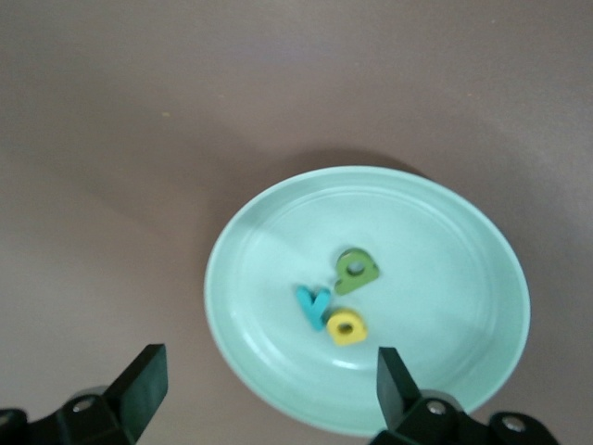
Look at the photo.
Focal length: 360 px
### So how far away from us is pixel (370,18) in this picture? I need it in millimetres. Return JSON.
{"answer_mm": 186}

### does the camera sit more than 100 millimetres from the green plate at (464,232)
Return JSON.
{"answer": true}

### Compare the depth of pixel (45,331) and pixel (258,200). Which is farther? Return JSON.
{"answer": "pixel (45,331)"}

### Which of the two, pixel (513,110) or pixel (185,123), is further from the camera? Return JSON.
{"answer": "pixel (185,123)"}

### quick q: pixel (370,89) under 400 millimetres from the cam? Return JSON.
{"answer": true}

### Where along the depth axis is pixel (438,232), counting from the camera? I need it in millimetres. Return JSON.
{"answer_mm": 211}

